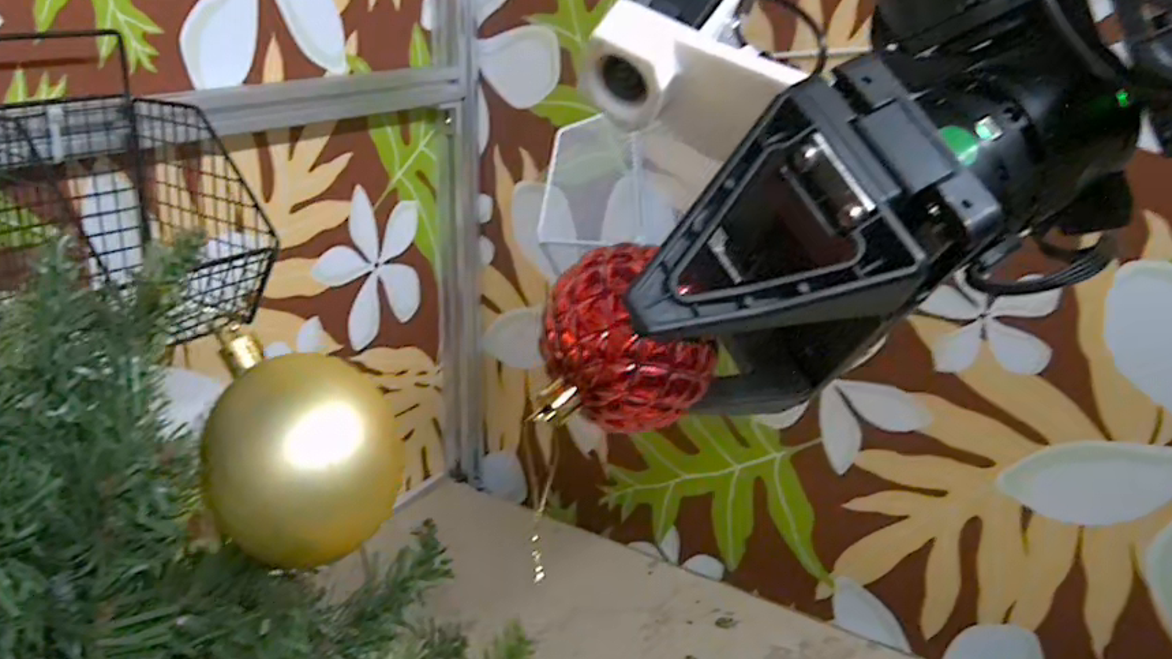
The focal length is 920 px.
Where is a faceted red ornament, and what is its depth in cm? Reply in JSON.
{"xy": [605, 349], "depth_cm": 27.2}
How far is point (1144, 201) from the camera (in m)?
0.58
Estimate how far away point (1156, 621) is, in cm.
65.6
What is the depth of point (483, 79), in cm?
90.0
